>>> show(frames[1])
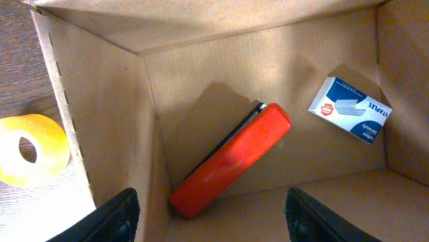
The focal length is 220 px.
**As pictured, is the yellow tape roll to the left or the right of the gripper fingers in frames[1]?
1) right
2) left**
2) left

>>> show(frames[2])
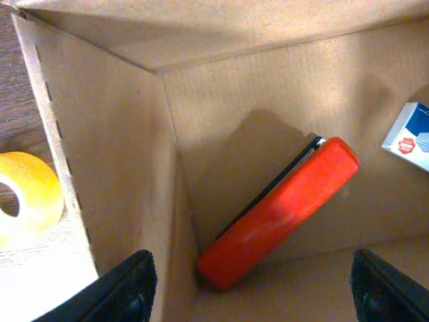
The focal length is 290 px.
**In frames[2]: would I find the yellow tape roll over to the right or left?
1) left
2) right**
1) left

